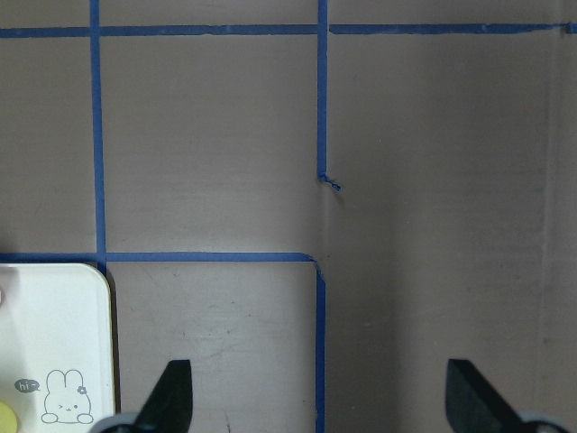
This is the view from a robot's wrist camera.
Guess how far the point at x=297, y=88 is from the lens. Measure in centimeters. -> 44.1
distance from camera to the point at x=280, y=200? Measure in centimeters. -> 45.0
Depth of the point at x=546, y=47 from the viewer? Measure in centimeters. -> 43.3
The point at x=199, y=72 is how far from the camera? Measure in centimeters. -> 44.2
